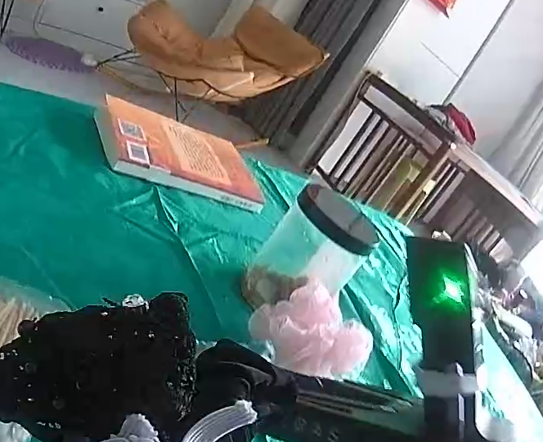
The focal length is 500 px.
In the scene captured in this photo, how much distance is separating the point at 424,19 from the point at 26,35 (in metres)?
2.201

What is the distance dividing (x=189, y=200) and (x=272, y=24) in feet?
7.296

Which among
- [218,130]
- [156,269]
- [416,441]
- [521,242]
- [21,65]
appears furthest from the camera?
[521,242]

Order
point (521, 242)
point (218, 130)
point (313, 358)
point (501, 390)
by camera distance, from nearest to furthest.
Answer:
point (313, 358)
point (501, 390)
point (218, 130)
point (521, 242)

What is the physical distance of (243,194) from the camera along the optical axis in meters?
0.633

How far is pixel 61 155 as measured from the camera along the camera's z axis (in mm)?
502

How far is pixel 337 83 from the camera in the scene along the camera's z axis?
2791mm

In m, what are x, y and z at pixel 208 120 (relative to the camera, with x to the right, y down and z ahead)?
(-0.316, -0.534, 2.634)

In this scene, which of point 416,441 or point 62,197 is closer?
point 416,441

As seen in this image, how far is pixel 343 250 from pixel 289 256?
0.164 feet

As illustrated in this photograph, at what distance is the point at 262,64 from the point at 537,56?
214.8cm

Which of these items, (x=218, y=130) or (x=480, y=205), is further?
(x=480, y=205)

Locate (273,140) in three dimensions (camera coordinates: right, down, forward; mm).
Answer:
(24, -468, 2928)

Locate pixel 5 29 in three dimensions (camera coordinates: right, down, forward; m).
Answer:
(-1.345, -1.109, 2.331)

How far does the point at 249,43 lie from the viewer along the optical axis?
2.534 metres

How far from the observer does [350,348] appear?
1.283ft

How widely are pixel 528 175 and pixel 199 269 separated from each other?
3390mm

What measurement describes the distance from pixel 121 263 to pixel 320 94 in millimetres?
2601

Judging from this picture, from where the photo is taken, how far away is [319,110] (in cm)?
285.3

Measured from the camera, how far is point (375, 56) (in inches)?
105.68

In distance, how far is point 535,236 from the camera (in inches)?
123.56

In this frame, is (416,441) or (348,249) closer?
(416,441)

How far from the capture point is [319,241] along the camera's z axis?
0.439 m
